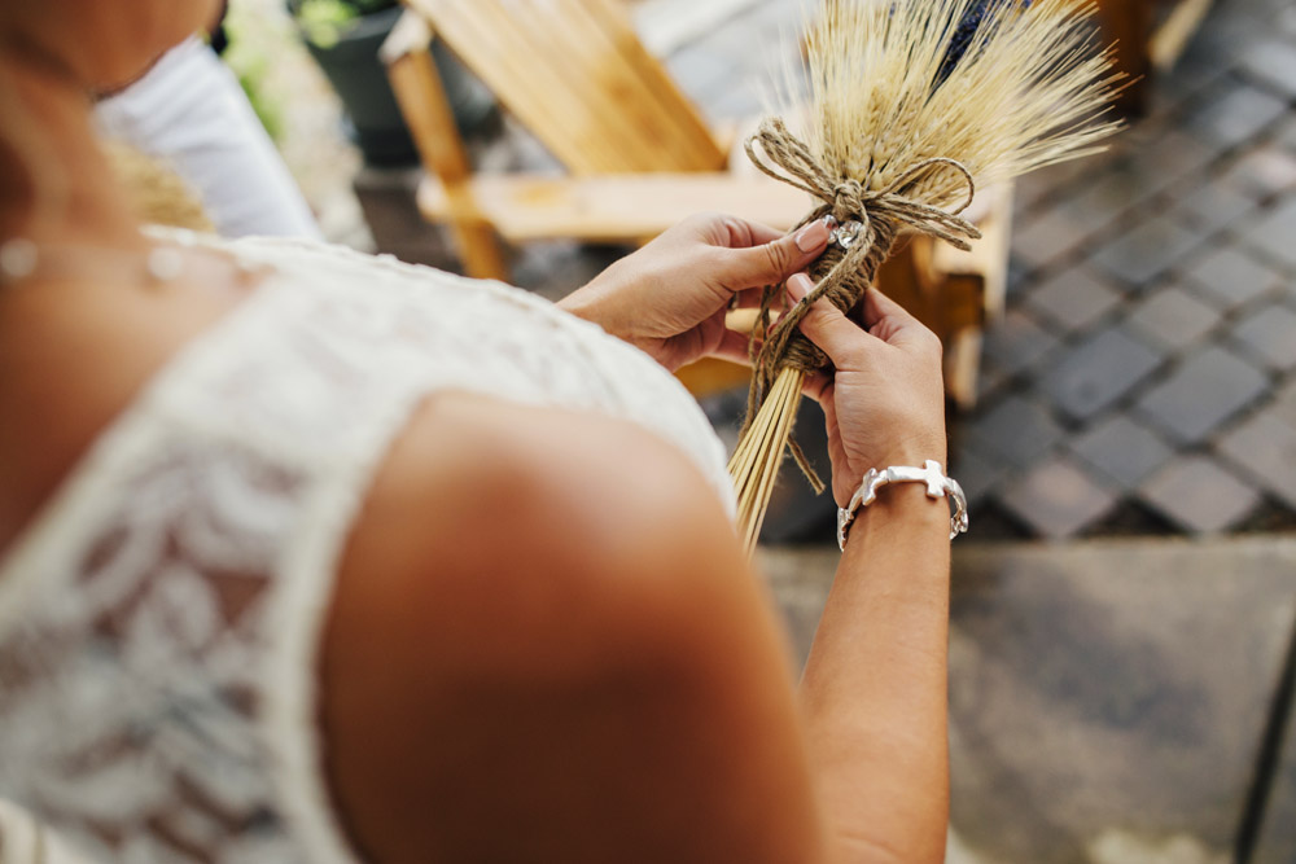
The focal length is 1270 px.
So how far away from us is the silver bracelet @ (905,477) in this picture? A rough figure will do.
636 mm

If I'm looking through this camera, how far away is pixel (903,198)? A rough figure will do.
680 mm

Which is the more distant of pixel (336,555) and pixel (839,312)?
Pixel (839,312)

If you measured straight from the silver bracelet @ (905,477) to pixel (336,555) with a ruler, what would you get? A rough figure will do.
340 mm

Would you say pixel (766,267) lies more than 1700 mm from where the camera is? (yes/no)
No

